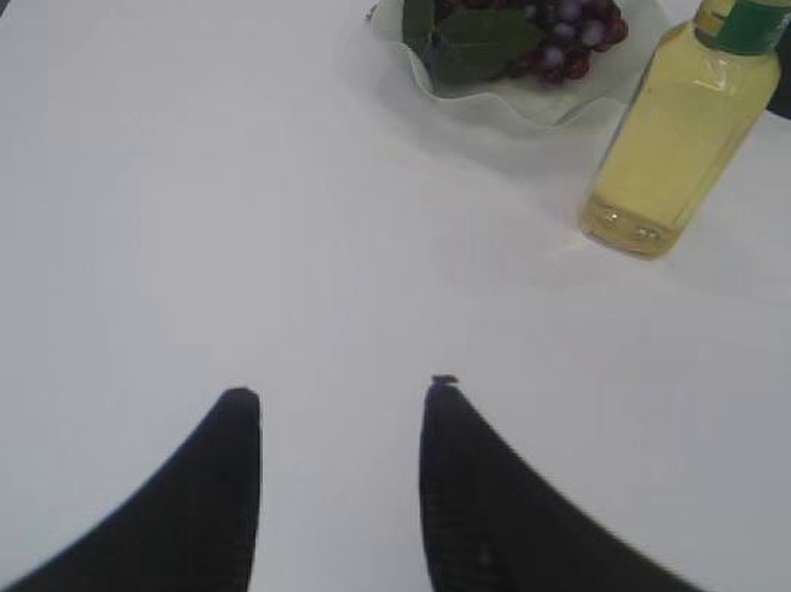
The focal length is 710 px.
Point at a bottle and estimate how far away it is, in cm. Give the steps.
Position in the image: (711, 77)
Opposite edges: (650, 61), (757, 115)
Apparent size = sqrt((757 - 650)^2 + (115 - 61)^2) = 120 px
True size: about 5.9 cm
Depth = focal length * true size / apparent size = 710 * 5.9 / 120 = 34.9 cm
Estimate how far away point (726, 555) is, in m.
0.342
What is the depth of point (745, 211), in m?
0.483
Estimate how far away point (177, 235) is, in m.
0.451
